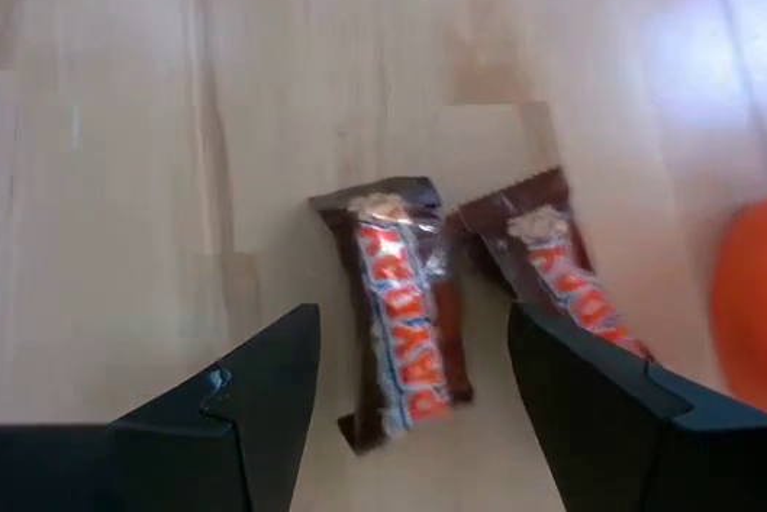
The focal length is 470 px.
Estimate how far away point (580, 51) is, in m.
0.182
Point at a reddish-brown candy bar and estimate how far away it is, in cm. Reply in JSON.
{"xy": [379, 215], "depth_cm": 13.5}
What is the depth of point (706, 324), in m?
0.168
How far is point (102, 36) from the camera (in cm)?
15.1
